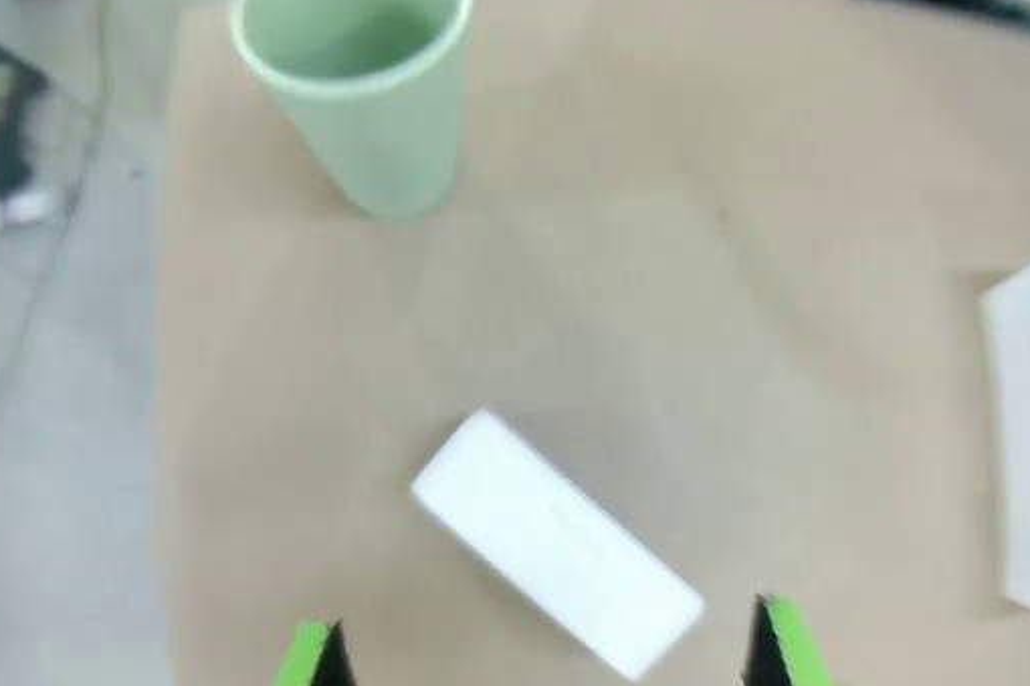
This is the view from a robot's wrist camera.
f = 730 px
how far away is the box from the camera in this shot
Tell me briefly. Depth: 0.306 meters.
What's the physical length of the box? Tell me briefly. Best guess, 0.134 meters.
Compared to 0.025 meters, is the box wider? Yes.
